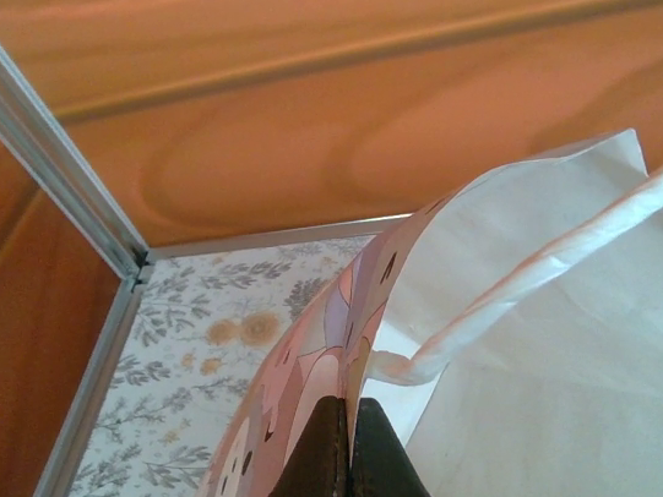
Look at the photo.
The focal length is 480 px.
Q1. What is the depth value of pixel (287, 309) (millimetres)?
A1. Around 481 mm

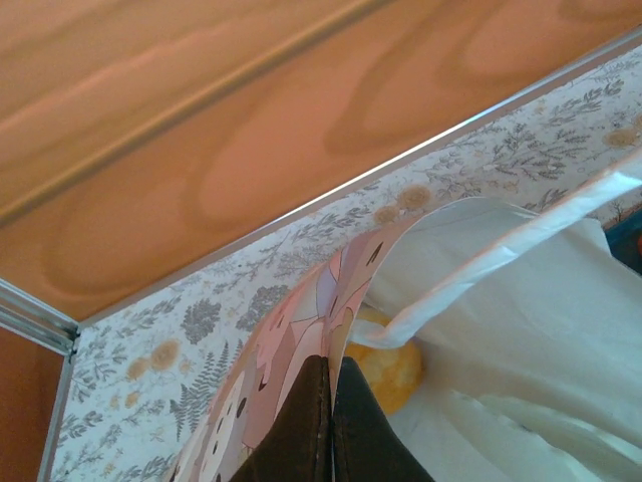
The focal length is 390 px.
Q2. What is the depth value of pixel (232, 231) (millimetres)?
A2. Around 576 mm

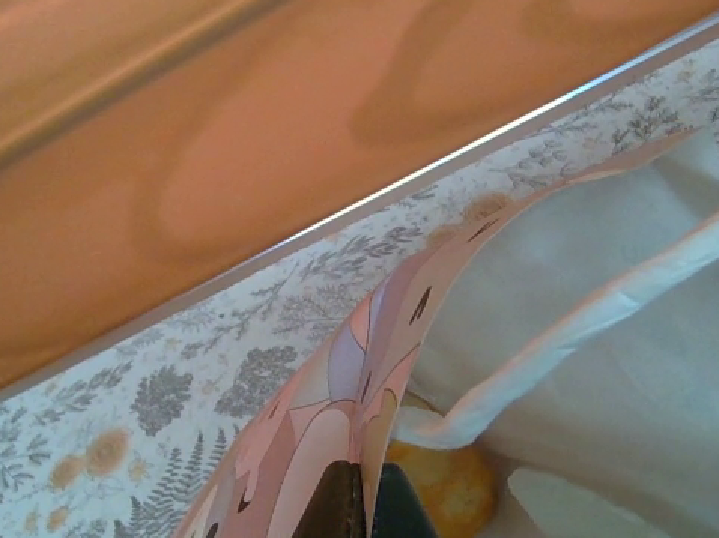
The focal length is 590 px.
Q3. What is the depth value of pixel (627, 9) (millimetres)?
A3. Around 503 mm

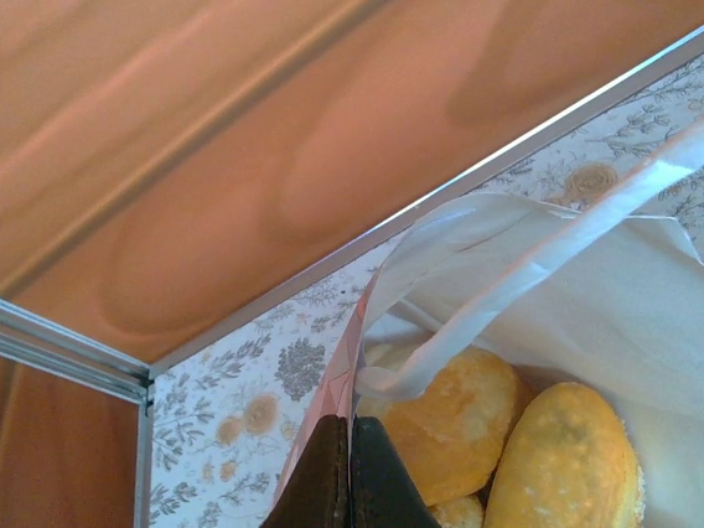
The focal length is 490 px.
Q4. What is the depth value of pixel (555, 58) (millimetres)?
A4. Around 437 mm

